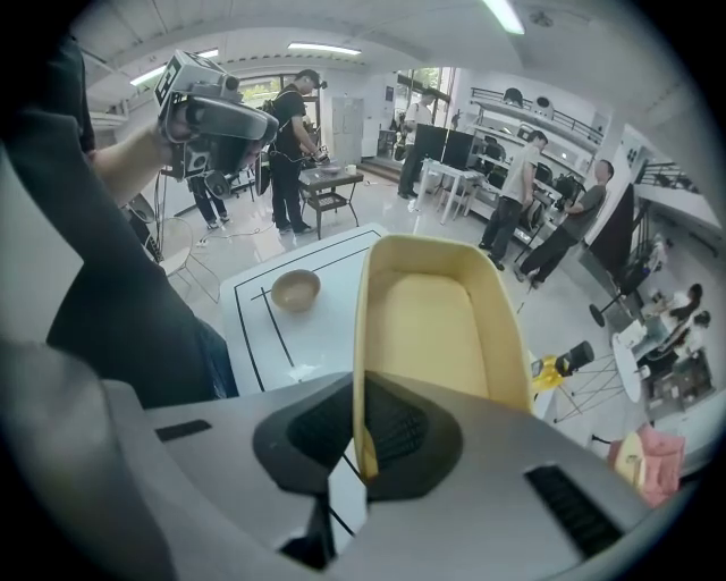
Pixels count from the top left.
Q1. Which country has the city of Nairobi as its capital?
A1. Nairobi is the capital of Kenya.

Q2. How far does the camera sit from the spot at pixel (303, 347)?
A2. 0.34 m

Q3. How far away from the viewer does the spot at pixel (508, 270) sit?
A3. 1.72 m

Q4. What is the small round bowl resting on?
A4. A white table with black lines

Q5. Depth estimate for the small tan bowl seen at (296, 291), please.
A5. 0.42 m

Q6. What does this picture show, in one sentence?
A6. It shows a fisheye view of a gripper holding a yellow container by its edge at a white table in a busy indoor workspace.

Q7. Find the distance between the spot at pixel (450, 141) and the camera.
A7. 1.62 m

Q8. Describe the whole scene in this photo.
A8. A gripper holds the edge of a yellow rectangular container over a white table with black lines, where a small tan bowl also sits. Someone on the left holds up another handheld device. Behind them is a bright room with several people standing, tables, shelves and ceiling lights.

